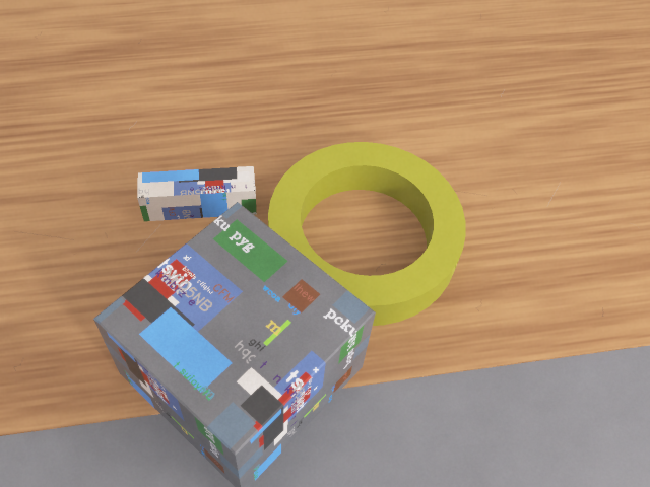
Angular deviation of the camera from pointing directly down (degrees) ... 33°
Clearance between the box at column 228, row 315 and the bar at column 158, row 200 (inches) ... 1.4 inches
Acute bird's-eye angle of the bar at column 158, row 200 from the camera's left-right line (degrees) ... 7°
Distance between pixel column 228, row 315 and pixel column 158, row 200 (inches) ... 4.6 inches
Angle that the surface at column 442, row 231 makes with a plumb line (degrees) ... 90°
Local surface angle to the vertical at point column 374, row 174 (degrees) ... 0°
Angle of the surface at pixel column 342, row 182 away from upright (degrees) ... 0°
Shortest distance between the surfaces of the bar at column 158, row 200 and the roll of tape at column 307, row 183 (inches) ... 0.4 inches
